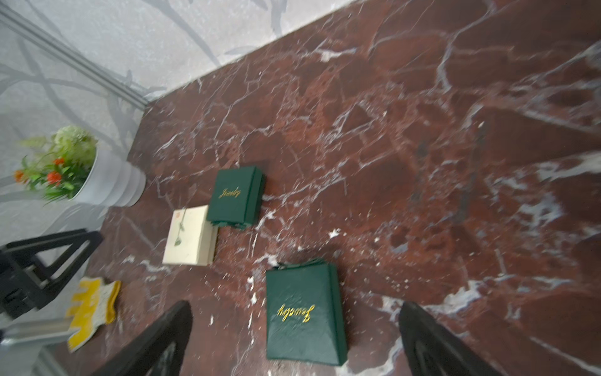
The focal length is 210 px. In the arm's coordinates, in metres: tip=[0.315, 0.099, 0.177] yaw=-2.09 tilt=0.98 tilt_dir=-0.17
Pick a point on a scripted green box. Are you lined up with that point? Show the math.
Scripted green box: pixel (234, 206)
Going straight down, the gripper lands at: (364, 301)
Offset right in the picture ≈ -0.172 m
Offset up in the picture ≈ 0.118 m
Picture right, in the arm's axes = (cos(yaw), sin(yaw)) = (cos(-2.09), sin(-2.09)) = (-0.496, -0.868)
Picture up, in the arm's axes = (-sin(yaw), cos(yaw)) = (0.868, -0.496)
Move = offset right × picture right + offset up × picture up = -0.172 × (-0.496, -0.868) + 0.118 × (0.868, -0.496) = (0.188, 0.091) m
Goal = tip + move = (0.315, 0.099) + (0.188, 0.091) = (0.503, 0.190) m
Length of the move = √(0.188² + 0.091²) = 0.209 m
Lined up (within 0.02 m)? 0.209 ≥ 0.02, so no
